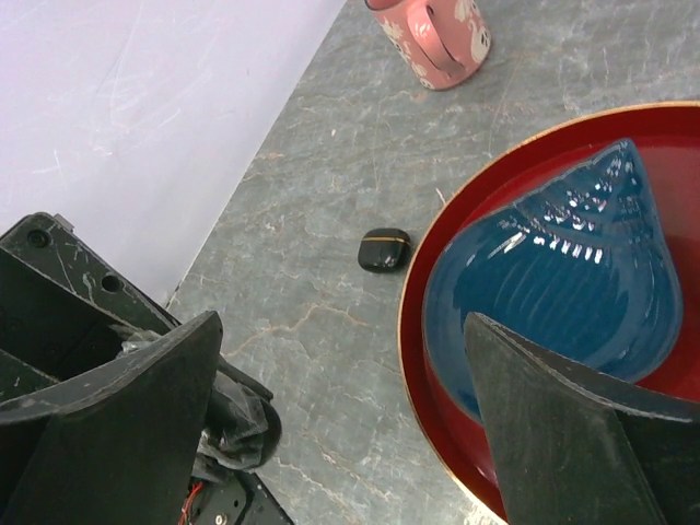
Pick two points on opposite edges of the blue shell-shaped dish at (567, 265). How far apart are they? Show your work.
Actual span ≈ 16.4 cm
Opposite edges: (423, 321), (667, 249)
Span in pixels = √((667 - 423)² + (321 - 249)²) = 254 px
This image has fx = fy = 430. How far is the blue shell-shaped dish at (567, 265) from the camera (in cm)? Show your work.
Depth = focal length · actual span / span in pixels = 430 · 16.4 / 254 = 27.8 cm
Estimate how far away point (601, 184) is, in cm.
29.4
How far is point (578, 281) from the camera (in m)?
0.284
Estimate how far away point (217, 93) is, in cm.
67.0
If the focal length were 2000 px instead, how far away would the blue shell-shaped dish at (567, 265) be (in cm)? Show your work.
Depth = focal length · actual span / span in pixels = 2000 · 16.4 / 254 = 129.1 cm
